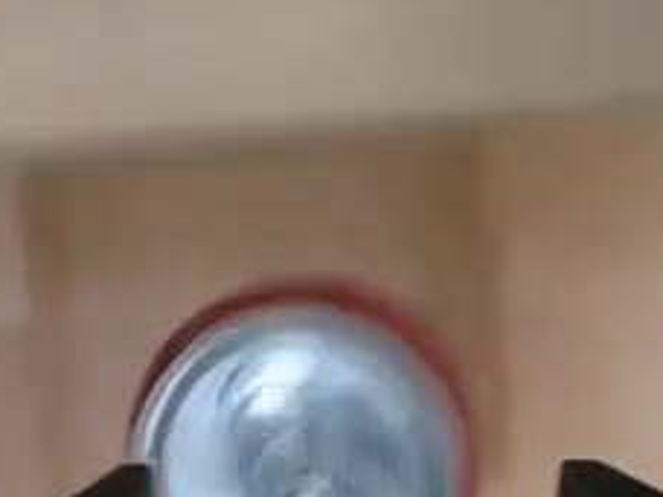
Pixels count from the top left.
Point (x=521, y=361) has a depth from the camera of 10.8 inches.
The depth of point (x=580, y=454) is 10.7 inches.
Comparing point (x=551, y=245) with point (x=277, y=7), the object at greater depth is point (x=551, y=245).
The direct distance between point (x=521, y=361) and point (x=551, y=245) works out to 1.4 inches.
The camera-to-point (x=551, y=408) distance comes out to 10.7 inches.
